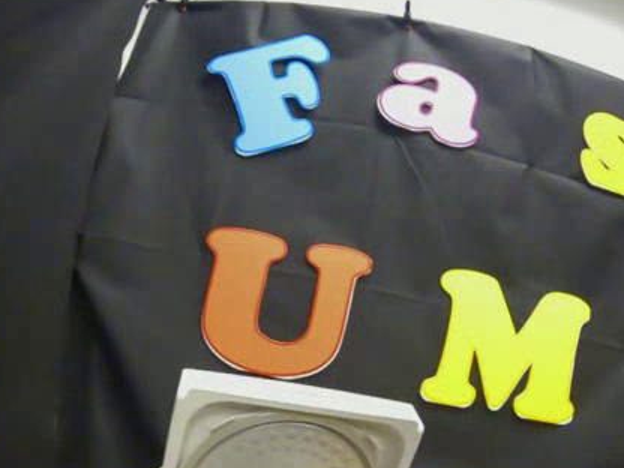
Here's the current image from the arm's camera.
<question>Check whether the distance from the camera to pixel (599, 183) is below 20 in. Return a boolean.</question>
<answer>false</answer>
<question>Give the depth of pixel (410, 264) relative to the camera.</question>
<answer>36.0 in</answer>
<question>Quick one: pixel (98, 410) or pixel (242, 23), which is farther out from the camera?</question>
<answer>pixel (242, 23)</answer>
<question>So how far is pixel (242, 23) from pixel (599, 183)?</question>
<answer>35.2 in</answer>
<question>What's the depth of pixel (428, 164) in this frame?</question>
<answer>38.0 in</answer>
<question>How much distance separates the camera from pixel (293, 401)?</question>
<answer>14.3 in</answer>
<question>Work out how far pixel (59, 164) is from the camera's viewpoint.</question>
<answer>31.5 in</answer>
